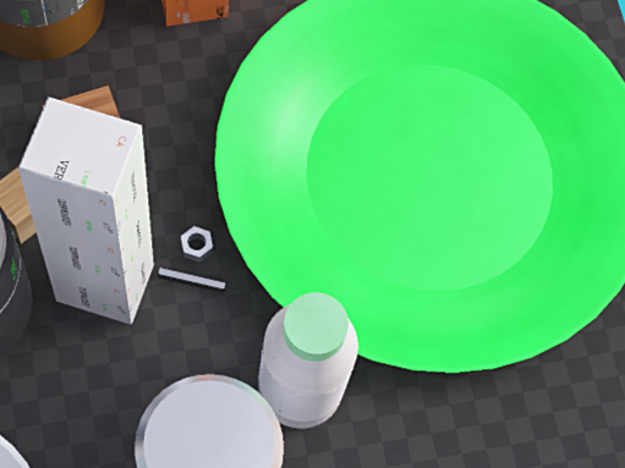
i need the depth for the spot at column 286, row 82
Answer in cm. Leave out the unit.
81.0
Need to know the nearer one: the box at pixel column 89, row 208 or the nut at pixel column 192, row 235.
box
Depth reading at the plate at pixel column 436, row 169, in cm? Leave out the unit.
80.8
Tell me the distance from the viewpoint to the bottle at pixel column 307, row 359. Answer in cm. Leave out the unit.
66.0
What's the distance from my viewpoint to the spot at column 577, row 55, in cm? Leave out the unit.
82.3
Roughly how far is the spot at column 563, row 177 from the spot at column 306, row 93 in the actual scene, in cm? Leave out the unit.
15.5
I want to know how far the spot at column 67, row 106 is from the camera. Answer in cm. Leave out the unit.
61.2
